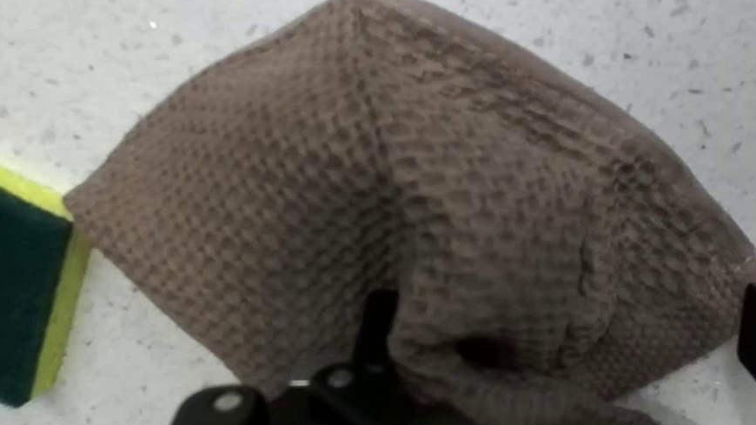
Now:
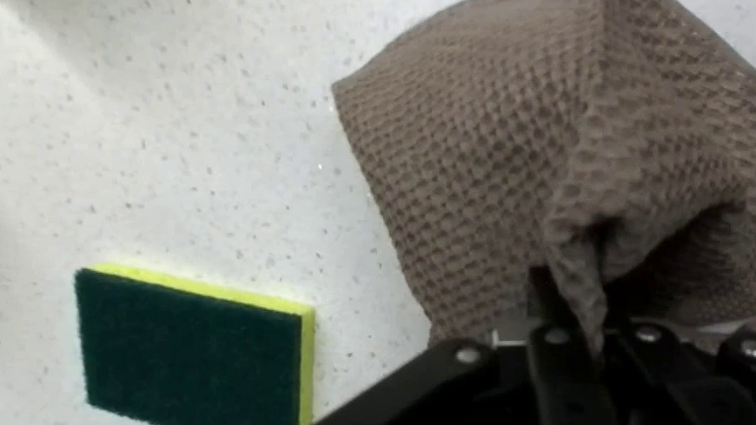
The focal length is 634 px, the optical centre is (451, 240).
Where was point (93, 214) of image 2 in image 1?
out of view
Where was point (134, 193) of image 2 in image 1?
out of view
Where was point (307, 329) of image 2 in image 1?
[77, 243]
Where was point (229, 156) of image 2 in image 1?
out of view
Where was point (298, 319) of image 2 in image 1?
[65, 226]
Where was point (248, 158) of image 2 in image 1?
out of view
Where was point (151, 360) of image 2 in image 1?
out of view
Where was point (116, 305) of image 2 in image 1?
out of view
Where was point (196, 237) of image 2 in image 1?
out of view
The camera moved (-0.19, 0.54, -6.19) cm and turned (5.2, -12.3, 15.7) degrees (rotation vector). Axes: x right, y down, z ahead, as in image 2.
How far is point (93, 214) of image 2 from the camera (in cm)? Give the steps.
In image 1: out of view, so can't triangulate
Depth by eye: about 29.2 cm
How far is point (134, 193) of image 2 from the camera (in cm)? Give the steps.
In image 1: out of view, so can't triangulate
Depth by eye: about 28.2 cm
